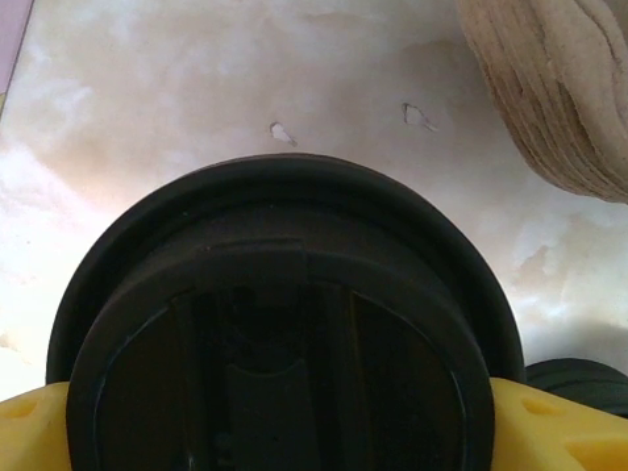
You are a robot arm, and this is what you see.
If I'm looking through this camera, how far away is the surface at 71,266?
~0.198 metres.
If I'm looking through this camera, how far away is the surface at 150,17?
~0.186 metres.
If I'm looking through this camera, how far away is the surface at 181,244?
~0.084 metres.
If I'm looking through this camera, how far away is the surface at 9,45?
~0.178 metres.
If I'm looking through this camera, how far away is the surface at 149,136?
~0.193 metres.
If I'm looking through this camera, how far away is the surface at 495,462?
~0.083 metres.
